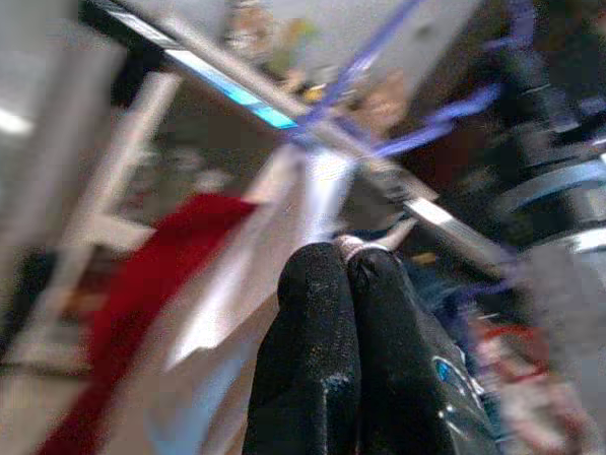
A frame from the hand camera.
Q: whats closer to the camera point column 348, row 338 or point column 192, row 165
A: Point column 348, row 338.
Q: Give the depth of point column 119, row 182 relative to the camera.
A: 0.869m.
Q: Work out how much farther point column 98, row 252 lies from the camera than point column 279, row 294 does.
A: 0.779m.
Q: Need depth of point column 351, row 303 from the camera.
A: 0.071m.
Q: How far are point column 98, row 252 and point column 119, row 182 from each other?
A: 0.151m.
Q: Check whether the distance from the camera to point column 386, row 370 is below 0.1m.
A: Yep.
